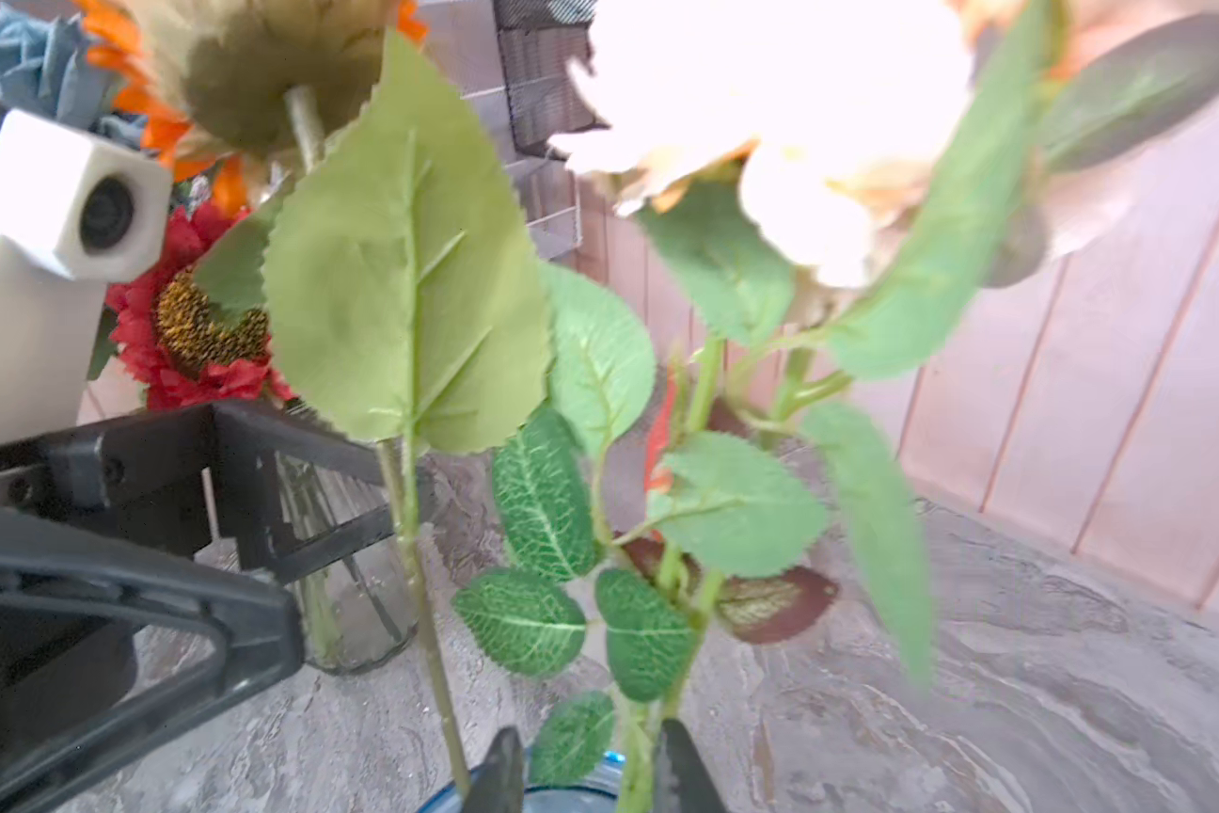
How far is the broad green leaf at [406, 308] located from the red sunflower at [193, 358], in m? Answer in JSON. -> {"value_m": 0.196}
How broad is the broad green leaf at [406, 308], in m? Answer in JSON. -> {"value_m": 0.052}
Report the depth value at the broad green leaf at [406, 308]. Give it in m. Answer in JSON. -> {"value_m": 0.129}
